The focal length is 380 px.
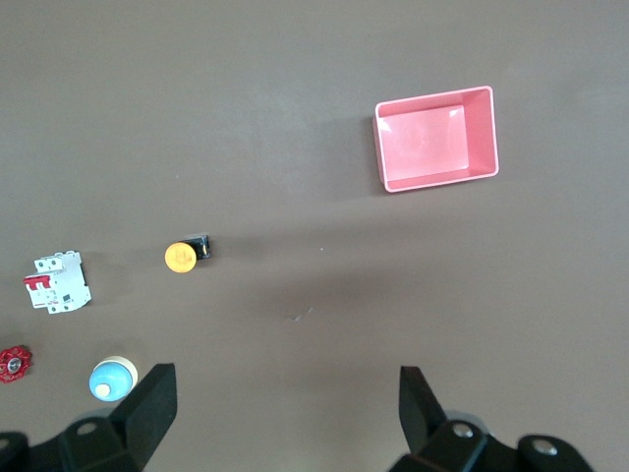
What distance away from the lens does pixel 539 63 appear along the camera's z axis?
518 mm

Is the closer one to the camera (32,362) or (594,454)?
(32,362)

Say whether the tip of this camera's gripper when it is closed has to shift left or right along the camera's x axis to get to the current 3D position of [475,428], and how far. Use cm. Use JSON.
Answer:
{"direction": "right", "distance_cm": 5.5}

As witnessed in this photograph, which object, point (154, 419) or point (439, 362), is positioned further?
point (439, 362)

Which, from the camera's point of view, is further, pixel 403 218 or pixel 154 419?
pixel 403 218

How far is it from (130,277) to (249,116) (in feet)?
0.960

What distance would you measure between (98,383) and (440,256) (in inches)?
20.81

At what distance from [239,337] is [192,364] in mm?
86

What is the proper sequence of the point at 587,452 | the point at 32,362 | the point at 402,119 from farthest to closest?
the point at 587,452, the point at 32,362, the point at 402,119

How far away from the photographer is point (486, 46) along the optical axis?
20.19 inches

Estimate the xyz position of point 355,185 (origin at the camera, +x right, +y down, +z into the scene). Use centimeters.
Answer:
(5.4, -7.4, 54.3)

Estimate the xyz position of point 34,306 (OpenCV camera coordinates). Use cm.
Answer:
(-37.2, 9.1, 49.7)

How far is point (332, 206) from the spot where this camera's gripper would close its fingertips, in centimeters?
39.9

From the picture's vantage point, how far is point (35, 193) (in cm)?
53.4

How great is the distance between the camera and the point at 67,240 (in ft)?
1.793

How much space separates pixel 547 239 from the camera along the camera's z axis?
22.09 inches

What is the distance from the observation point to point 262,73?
51.3cm

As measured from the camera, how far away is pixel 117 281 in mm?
559

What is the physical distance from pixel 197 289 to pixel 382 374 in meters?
0.314

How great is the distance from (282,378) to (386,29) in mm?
526

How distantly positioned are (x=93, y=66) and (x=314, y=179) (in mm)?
332

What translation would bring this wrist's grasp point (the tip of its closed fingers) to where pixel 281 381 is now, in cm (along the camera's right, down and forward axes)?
(-4.4, 16.4, 42.9)

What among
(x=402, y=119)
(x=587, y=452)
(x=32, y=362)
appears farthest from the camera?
(x=587, y=452)

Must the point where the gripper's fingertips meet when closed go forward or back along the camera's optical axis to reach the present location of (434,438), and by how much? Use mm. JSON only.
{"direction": "back", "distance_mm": 60}

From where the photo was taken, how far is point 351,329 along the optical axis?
58.0cm

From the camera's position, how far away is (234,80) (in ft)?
1.685

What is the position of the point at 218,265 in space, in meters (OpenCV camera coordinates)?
(-0.144, 0.040, 0.559)
